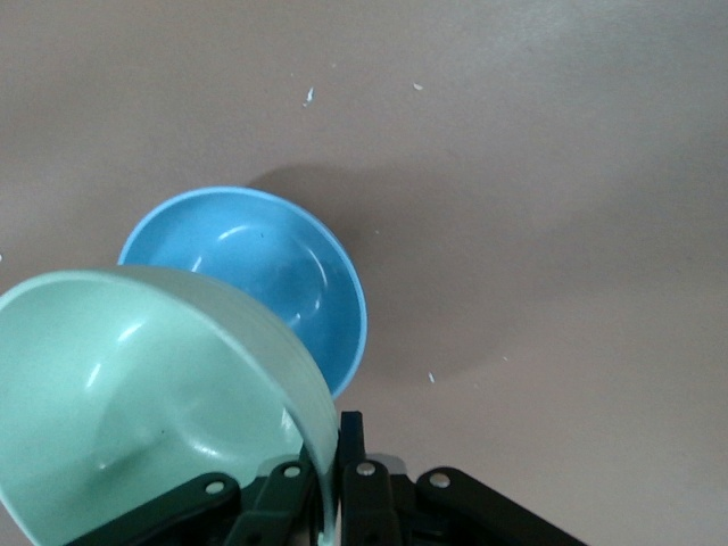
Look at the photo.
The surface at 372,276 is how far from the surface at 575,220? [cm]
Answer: 12.2
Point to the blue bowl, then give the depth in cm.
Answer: 256,279, 26.9 cm
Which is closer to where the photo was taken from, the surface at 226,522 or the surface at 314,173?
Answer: surface at 226,522
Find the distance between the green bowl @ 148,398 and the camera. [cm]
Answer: 19.1
